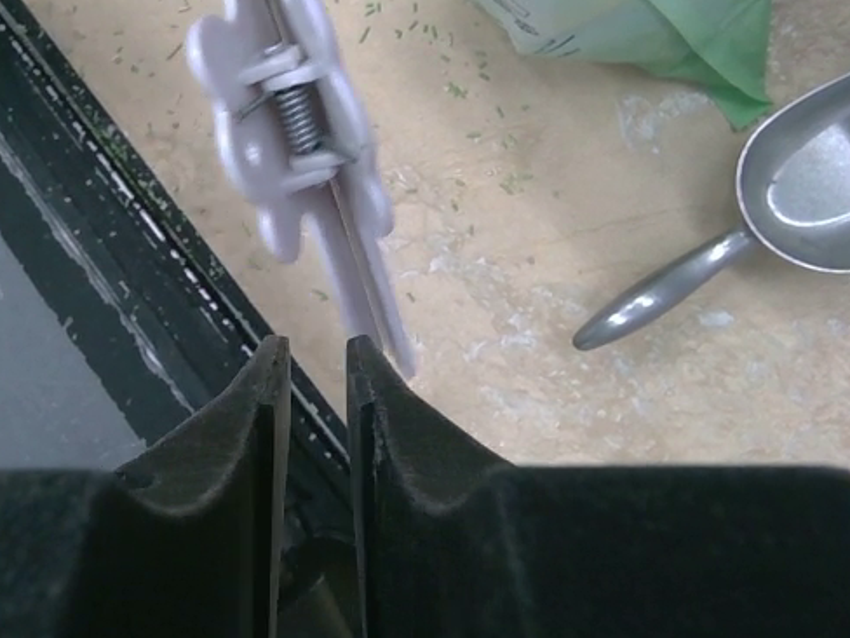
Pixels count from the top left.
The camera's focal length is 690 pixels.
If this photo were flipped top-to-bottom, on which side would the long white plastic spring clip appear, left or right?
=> left
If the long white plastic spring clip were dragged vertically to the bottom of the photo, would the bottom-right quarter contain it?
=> no
